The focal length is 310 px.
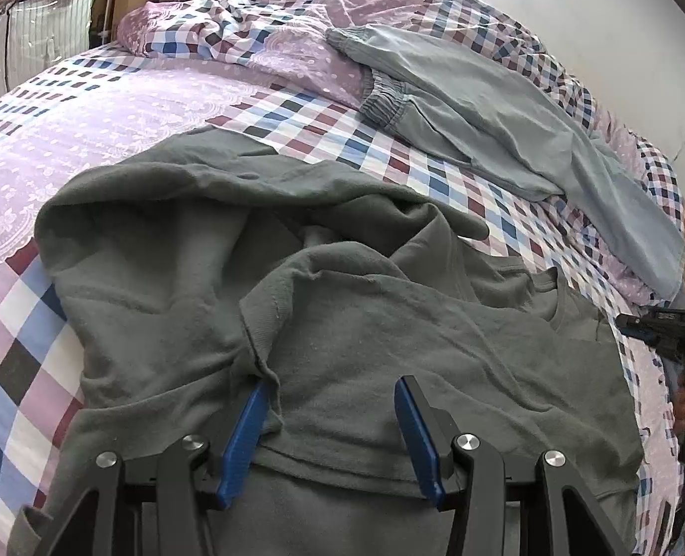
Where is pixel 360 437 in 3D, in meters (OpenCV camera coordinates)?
(0.008, 0.063, 0.110)

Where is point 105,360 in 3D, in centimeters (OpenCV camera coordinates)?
(-9.0, 2.9, 8.7)

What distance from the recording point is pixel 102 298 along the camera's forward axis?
10.3 cm

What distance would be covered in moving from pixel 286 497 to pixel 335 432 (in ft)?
0.108

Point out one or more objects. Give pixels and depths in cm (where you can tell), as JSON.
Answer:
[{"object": "checkered bed sheet", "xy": [2, 368]}, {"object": "striped bag", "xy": [37, 36]}, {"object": "rumpled checkered quilt", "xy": [236, 21]}, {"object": "dark grey T-shirt", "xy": [385, 339], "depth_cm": 14.3}]

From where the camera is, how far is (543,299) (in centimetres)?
24.2

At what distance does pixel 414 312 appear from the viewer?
0.157m

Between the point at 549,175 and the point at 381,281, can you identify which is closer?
the point at 381,281

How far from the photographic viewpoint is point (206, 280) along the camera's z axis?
0.129m

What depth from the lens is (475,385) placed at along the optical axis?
146mm

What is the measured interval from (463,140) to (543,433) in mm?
423

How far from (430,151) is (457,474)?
0.406 m

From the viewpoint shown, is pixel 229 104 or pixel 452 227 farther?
pixel 229 104

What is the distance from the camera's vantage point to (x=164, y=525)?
0.040 meters

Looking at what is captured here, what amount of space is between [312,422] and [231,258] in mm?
93

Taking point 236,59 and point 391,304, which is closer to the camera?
point 391,304

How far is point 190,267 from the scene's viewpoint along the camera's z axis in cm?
12.9

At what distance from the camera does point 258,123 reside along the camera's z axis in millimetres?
294
